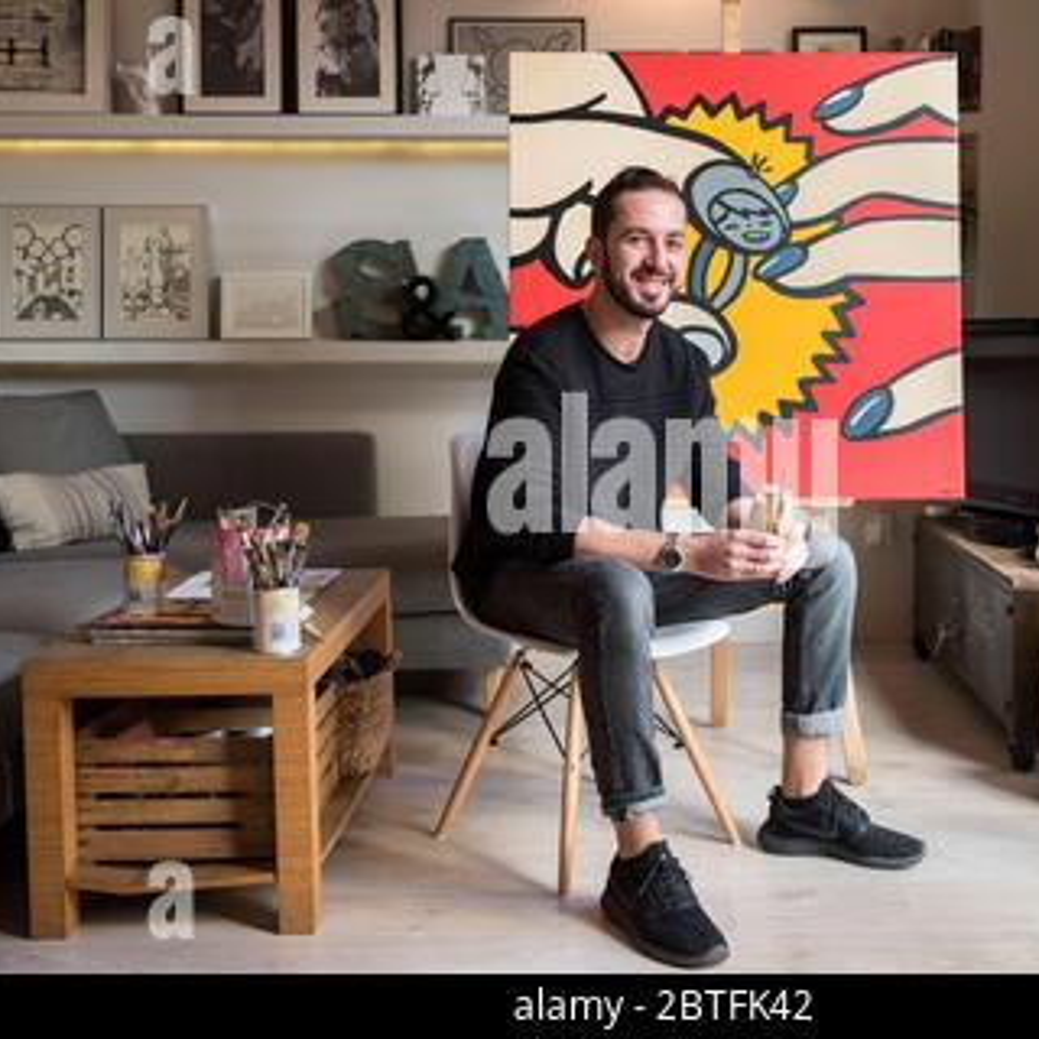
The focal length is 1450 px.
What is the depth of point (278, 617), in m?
2.080
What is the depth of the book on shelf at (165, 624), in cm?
217.4
